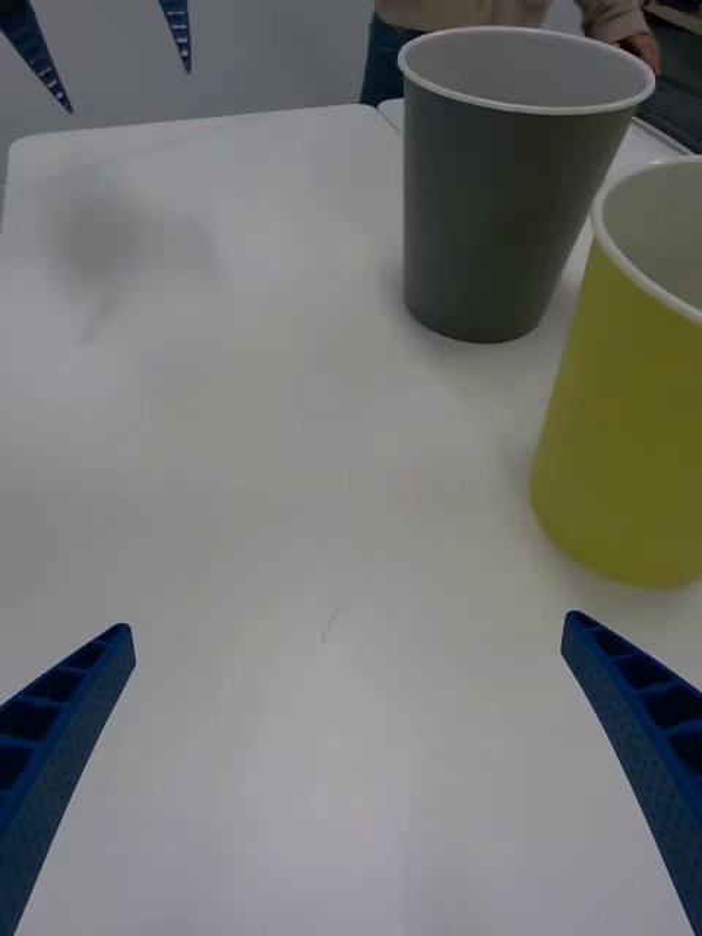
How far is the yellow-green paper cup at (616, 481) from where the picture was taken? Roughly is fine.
14 in

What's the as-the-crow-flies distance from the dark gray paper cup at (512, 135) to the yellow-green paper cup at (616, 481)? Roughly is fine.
11 in

